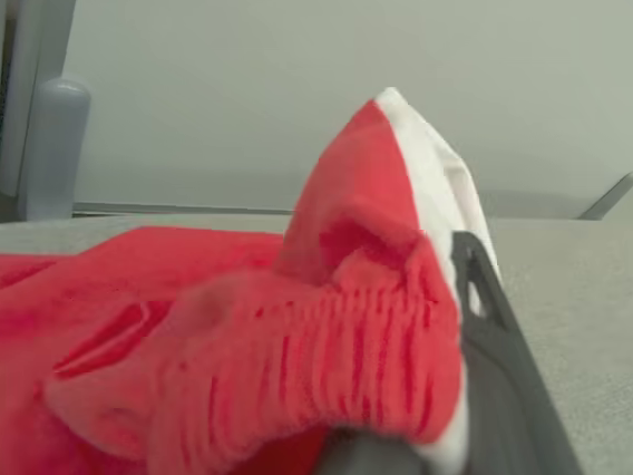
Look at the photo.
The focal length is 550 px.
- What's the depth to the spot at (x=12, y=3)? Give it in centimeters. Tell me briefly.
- The distance between the lens and the spot at (x=12, y=3) is 46.8 cm.
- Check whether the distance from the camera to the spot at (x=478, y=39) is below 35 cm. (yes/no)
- no
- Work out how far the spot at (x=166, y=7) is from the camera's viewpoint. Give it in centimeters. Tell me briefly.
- Relative to the camera, the spot at (x=166, y=7) sits at a depth of 49.3 cm.
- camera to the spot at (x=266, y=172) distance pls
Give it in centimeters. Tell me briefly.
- From the viewpoint of this photo, the spot at (x=266, y=172) is 68.9 cm away.
